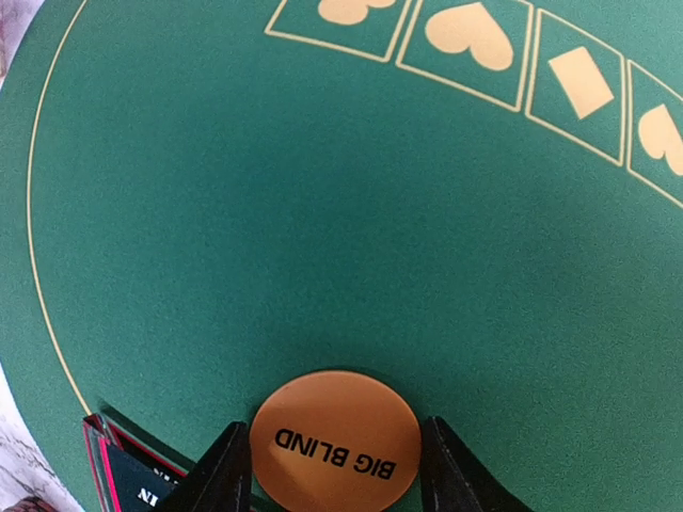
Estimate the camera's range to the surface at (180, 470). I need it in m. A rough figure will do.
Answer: 0.09
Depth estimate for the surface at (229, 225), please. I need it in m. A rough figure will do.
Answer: 0.10
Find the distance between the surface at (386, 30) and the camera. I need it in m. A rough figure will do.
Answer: 0.11
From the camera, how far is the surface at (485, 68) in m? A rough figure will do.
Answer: 0.10
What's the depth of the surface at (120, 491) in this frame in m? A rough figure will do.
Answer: 0.09
